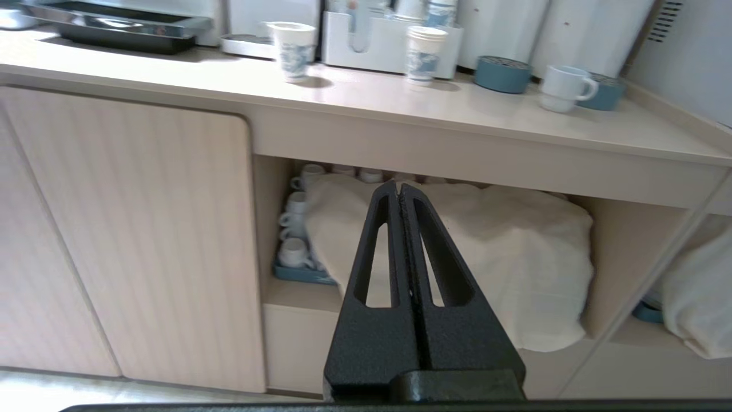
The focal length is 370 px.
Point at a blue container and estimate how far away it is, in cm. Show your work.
Position in the image: (501, 73)
Opposite edges: (476, 68), (529, 81)
Size in pixels = √((529 - 476)² + (81 - 68)²) = 55 px
Physical size ≈ 11.2 cm
Depth = focal length · physical size / size in pixels = 370 · 11.2 / 55 = 75.3 cm
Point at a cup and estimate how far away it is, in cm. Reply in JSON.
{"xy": [568, 79], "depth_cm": 67.3}
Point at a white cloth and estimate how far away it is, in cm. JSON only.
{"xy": [519, 229], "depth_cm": 86.4}
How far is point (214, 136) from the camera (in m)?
0.62
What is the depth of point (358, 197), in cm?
90.9
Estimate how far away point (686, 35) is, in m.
0.82
